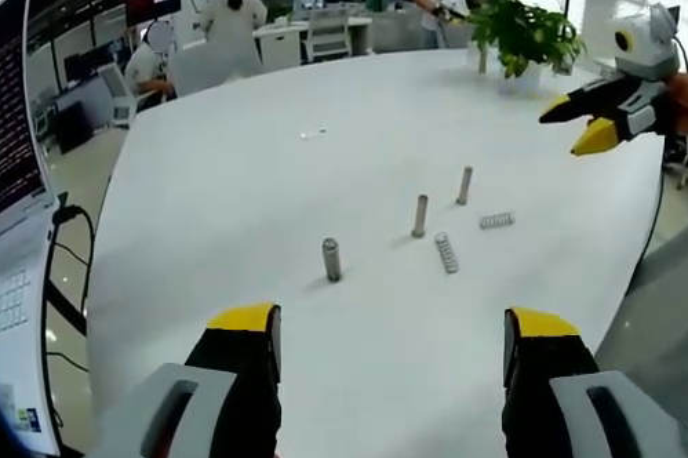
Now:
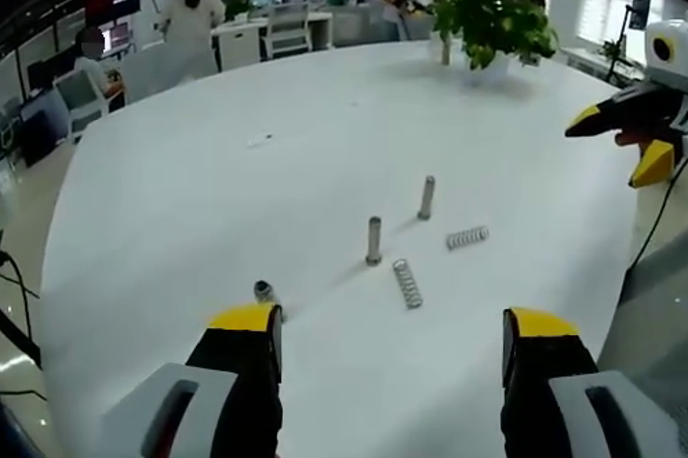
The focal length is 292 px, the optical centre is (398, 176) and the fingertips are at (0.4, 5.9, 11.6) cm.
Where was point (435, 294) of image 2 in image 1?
[471, 265]
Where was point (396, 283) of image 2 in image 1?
[437, 253]
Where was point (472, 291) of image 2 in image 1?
[501, 266]
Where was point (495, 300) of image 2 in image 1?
[520, 275]
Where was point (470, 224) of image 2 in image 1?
[501, 209]
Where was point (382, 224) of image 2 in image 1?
[428, 202]
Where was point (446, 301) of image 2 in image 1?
[479, 272]
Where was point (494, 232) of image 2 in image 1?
[521, 218]
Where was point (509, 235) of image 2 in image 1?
[534, 221]
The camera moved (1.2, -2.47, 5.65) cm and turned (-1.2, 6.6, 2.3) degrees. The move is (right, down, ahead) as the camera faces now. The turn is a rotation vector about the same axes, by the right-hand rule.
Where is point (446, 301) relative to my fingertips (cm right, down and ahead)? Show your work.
In image 1: (479, 272)
Lens distortion: too large to triangulate
Depth by eye ≈ 26.0 cm
Right of the camera ≈ 4.6 cm
Down from the camera ≈ 12.0 cm
Offset = (right, down, depth) − fingertips = (4.6, 12.0, 26.0) − (0.4, 5.9, 11.6) = (4.2, 6.1, 14.4) cm
Is that point where the fingertips would close? no
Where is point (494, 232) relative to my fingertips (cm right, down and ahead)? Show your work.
In image 1: (521, 218)
Lens distortion: small
Without the rotation = (521, 218) rotated by (1.2, -6.6, -2.3) degrees = (484, 206)
Shift in y = 206 − 232 = -26 px
Pixels from centre = 206 − 176 = 30 px
Depth = (focal length × move down − pixels from centre × move ahead) / shift = (292 × (-2.47) − 30 × 5.65) / (-26) = (-721.24 − 169.5) / (-26) = -890.74 / (-26) = 34.3 cm
Right of the camera ≈ 11.8 cm
Down from the camera ≈ 6.9 cm
Offset = (right, down, depth) − fingertips = (11.8, 6.9, 34.3) − (0.4, 5.9, 11.6) = (11.4, 1.0, 22.7) cm
Is that point where the fingertips would close? no
